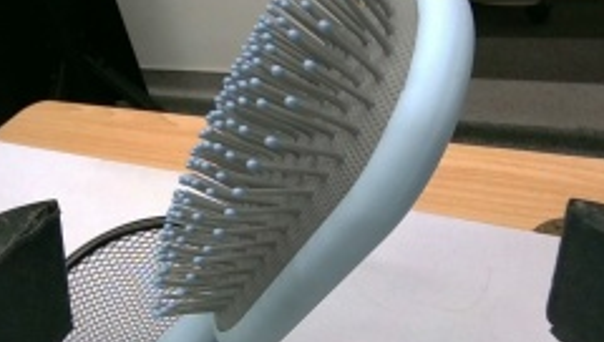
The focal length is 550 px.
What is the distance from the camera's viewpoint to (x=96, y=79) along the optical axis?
1.52 m

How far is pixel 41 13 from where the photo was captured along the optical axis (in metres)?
1.36

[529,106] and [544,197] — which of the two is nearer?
[544,197]

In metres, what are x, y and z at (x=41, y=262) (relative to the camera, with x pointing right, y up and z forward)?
(-0.040, -0.014, 0.081)

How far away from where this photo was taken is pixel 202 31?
159.0 centimetres

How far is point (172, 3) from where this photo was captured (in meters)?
1.57

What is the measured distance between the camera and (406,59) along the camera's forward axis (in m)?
0.11

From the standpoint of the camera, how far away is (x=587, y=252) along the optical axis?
8.7 centimetres

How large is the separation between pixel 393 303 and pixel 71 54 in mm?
1378

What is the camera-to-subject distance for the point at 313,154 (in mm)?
112

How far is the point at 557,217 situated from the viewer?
34.4 centimetres

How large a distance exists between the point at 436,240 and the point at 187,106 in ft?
4.74

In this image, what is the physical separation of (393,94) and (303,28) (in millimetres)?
22

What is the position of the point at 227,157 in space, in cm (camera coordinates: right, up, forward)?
(-1.7, 0.3, 12.1)

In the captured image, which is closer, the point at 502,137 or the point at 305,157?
the point at 305,157

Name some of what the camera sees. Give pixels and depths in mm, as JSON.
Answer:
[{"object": "hairbrush", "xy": [333, 152], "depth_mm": 110}]

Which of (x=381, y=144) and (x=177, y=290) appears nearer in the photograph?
(x=381, y=144)

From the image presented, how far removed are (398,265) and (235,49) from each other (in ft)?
4.48
